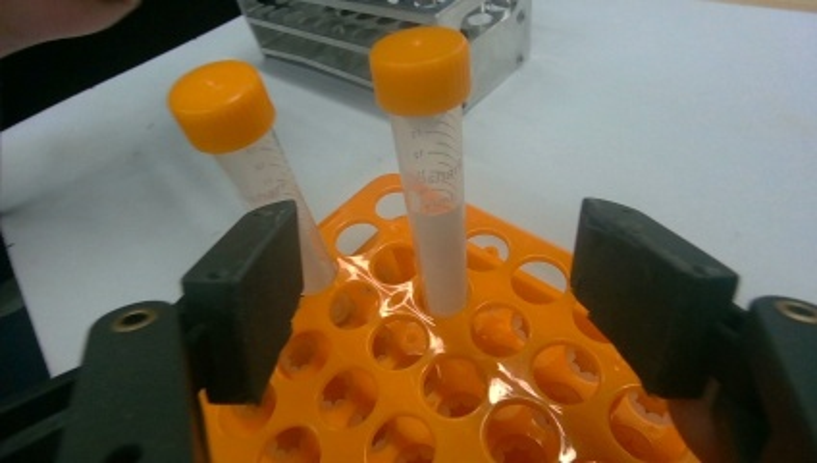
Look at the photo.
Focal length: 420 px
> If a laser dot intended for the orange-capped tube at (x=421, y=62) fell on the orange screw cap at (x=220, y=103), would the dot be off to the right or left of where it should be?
Left.
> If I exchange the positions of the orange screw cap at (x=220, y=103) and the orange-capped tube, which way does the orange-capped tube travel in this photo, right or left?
Left.
